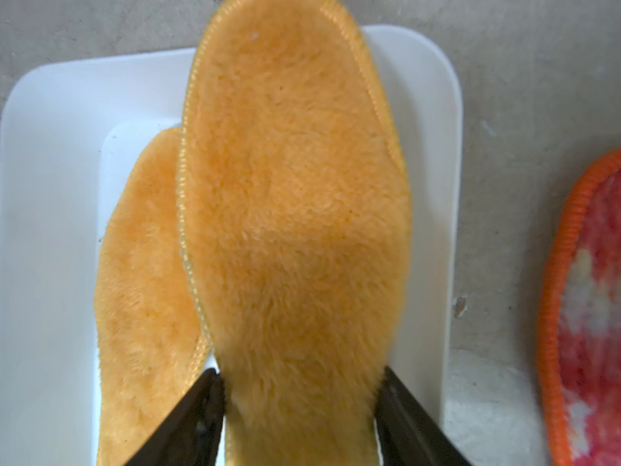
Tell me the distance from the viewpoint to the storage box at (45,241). ~4.8 inches.
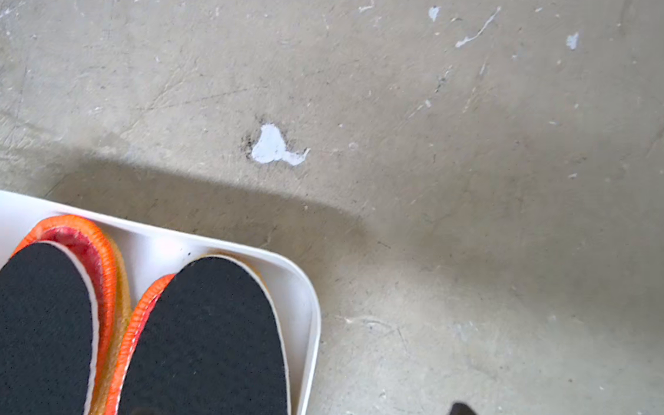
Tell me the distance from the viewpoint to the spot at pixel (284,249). ~8.2 inches.
